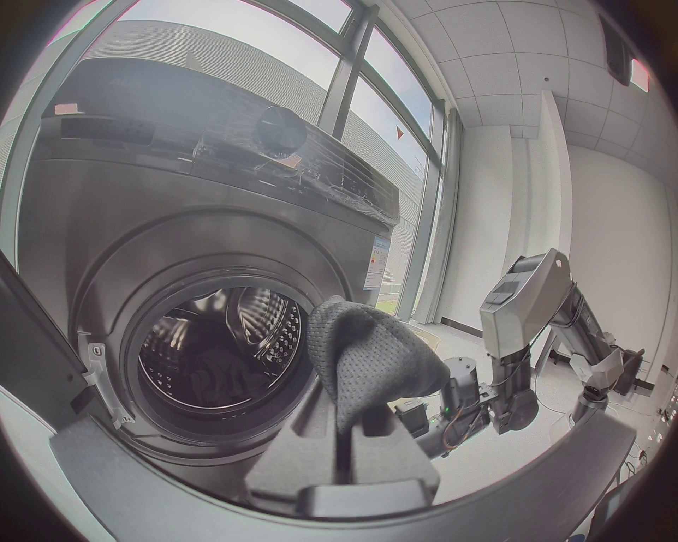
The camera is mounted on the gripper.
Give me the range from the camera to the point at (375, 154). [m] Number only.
1.23

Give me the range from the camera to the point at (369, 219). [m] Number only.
0.33

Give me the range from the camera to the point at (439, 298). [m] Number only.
2.10

